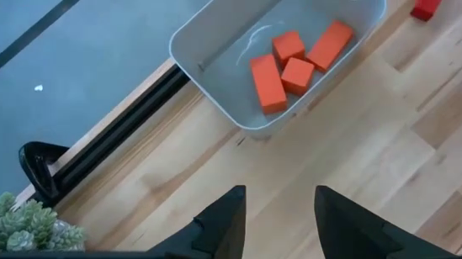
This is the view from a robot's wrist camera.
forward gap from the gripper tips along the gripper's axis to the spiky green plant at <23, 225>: 11.1 cm
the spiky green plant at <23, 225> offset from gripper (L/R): Left: 22.6 cm
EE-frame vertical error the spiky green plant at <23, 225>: Down: 9.2 cm
